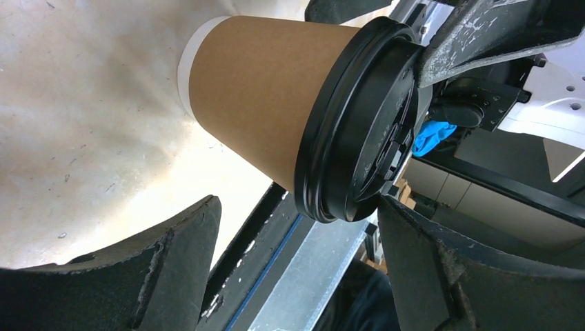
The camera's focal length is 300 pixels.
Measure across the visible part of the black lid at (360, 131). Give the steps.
Physical size ~ 7.9 cm
Endpoints: (325, 221), (402, 24)
Size in pixels = sqrt((402 - 325)**2 + (221 - 24)**2) = 212 px
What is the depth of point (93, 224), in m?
0.141
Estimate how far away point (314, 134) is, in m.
0.097
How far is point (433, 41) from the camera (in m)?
0.106
